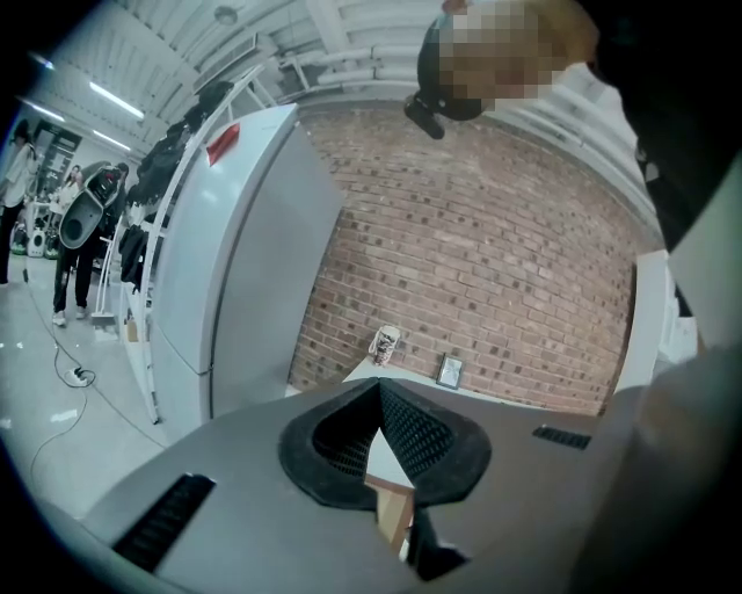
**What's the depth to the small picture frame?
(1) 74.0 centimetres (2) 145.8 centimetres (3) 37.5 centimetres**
(1) 74.0 centimetres

